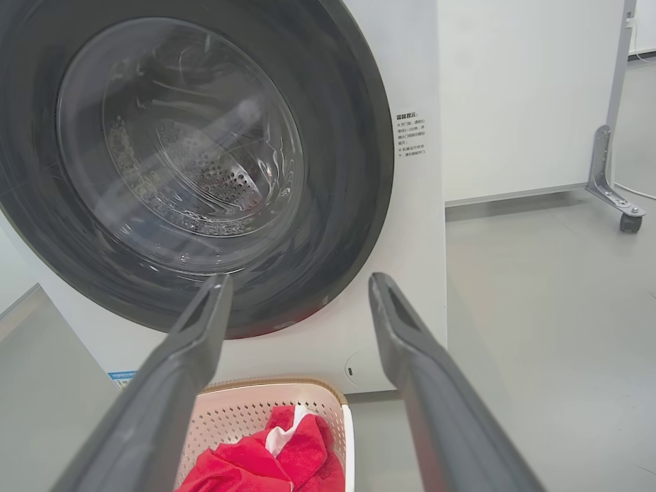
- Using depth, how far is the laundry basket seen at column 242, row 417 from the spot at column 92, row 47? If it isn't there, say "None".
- approx. 51.6 centimetres
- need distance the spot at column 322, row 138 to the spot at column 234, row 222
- approx. 18.0 centimetres
